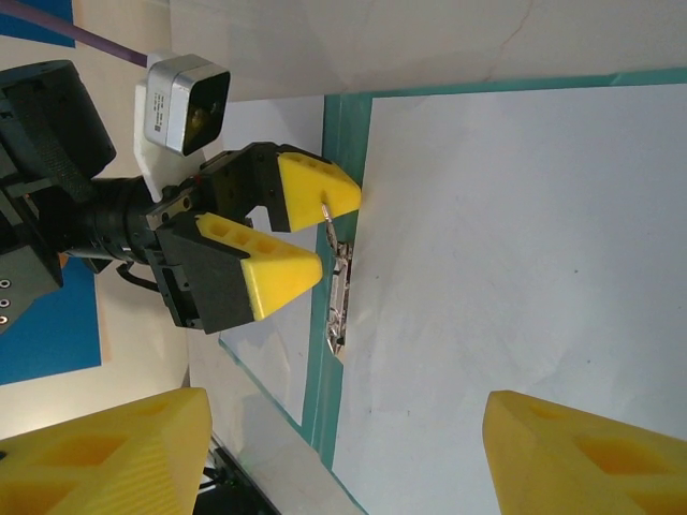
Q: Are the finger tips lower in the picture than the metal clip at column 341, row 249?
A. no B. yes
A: B
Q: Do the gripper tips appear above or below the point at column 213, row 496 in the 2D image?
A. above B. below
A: A
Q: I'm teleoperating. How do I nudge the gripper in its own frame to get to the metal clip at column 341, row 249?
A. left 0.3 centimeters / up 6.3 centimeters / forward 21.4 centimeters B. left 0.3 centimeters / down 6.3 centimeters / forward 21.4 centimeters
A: B
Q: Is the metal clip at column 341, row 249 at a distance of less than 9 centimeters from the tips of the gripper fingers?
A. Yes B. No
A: B
